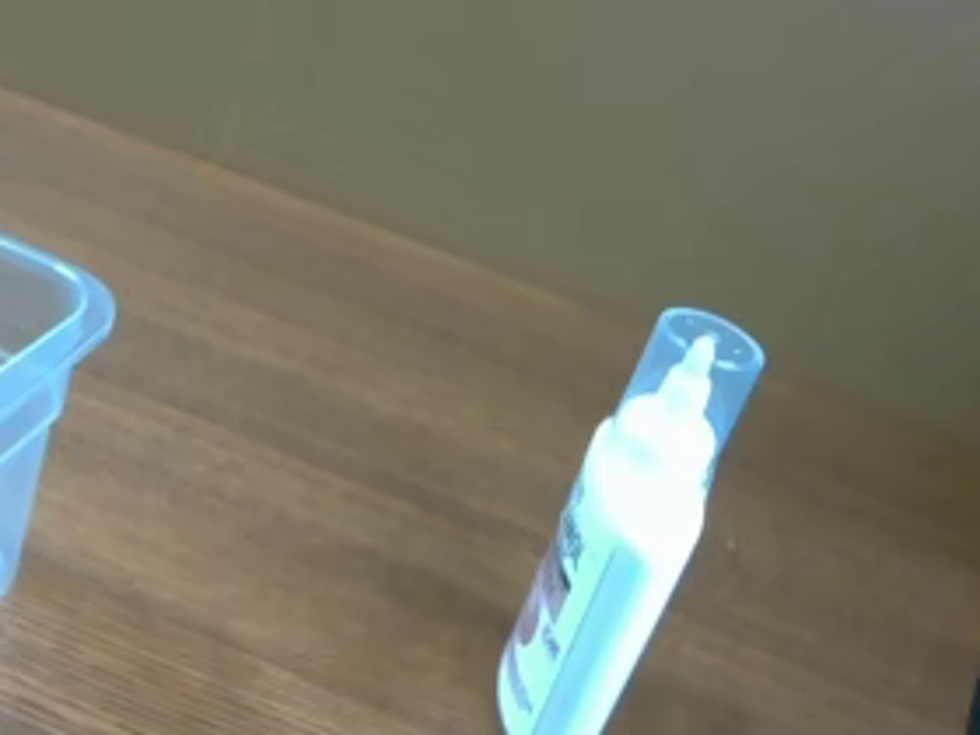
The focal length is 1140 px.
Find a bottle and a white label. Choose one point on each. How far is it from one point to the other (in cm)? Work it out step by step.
Bottle: at (628, 533), depth: about 29.5 cm
White label: at (551, 621), depth: about 32.3 cm
Gap in the image plane: about 3.6 cm
Depth gap = 32.3 - 29.5 = 2.8 cm
Distance = sqrt(gap in the image plane^2 + depth gap^2) = sqrt(3.6^2 + 2.8^2) = 4.6 cm
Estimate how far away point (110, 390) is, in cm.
43.3
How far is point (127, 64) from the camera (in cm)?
62.9
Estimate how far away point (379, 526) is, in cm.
41.0
